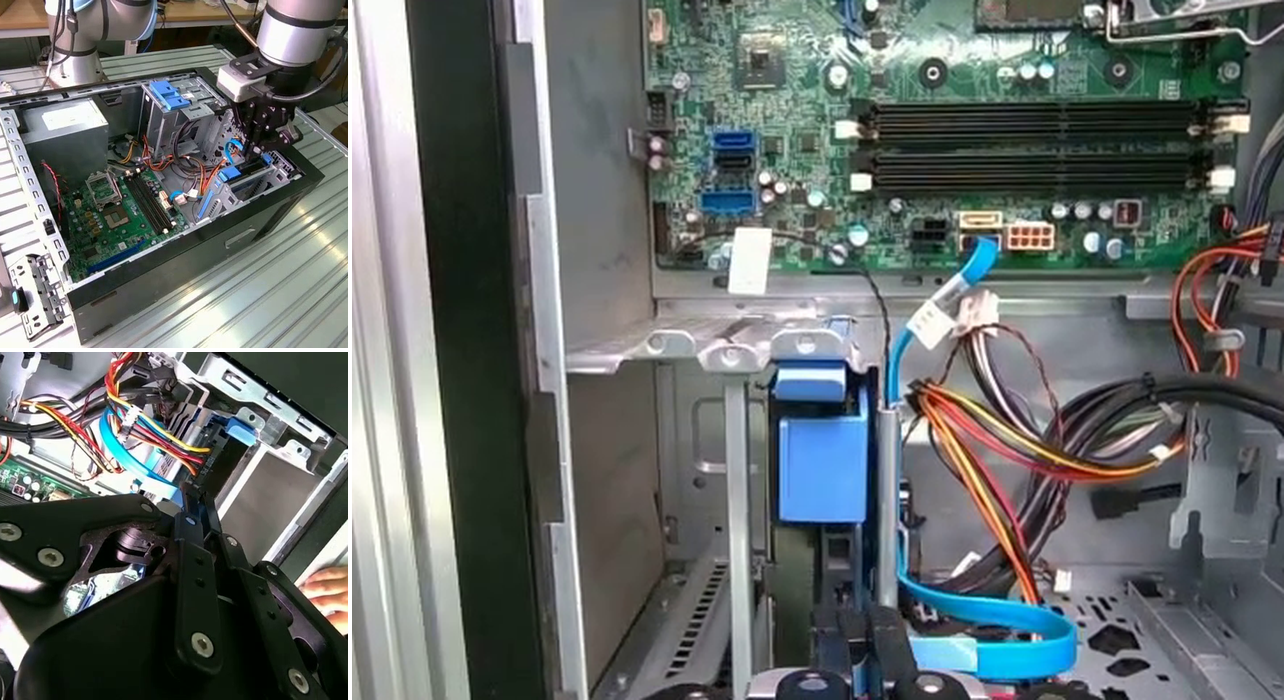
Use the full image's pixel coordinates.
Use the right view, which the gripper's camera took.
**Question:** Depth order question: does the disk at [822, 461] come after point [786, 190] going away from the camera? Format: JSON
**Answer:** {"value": false}

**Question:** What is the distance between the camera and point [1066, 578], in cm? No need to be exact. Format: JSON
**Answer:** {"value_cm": 33}

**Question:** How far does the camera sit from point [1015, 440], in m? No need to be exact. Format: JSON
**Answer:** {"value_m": 0.25}

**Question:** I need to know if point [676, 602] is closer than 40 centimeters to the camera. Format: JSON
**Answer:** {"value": true}

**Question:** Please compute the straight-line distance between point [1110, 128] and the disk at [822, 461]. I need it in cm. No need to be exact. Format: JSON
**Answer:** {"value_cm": 20}

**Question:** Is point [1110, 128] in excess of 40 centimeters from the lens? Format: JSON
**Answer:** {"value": false}

